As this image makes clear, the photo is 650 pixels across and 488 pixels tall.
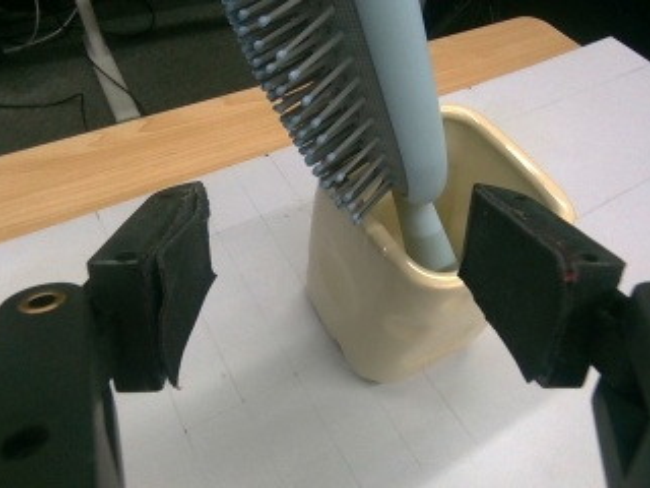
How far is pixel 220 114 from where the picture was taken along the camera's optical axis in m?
0.365

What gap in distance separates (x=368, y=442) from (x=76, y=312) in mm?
180

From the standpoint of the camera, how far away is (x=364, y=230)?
0.154 m

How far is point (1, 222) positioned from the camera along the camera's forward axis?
0.932ft

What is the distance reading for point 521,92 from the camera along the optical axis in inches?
15.68

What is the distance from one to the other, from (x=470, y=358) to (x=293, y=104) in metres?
0.184

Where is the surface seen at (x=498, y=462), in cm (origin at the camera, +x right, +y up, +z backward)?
(8.5, -10.7, -21.6)

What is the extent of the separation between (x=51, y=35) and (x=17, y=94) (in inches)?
11.85

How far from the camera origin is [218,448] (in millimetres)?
206

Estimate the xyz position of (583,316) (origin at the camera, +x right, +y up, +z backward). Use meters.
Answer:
(0.046, -0.013, -0.079)

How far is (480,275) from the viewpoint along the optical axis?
0.105 meters

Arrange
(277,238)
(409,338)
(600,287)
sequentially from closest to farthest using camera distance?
(600,287) → (409,338) → (277,238)

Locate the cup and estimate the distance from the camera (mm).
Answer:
(393, 306), 160 mm

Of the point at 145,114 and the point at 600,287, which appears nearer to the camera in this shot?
the point at 600,287

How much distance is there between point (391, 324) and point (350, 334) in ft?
0.135

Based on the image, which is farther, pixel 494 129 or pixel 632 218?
pixel 632 218

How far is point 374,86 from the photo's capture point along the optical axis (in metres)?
0.111

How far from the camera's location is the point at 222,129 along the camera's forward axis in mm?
356
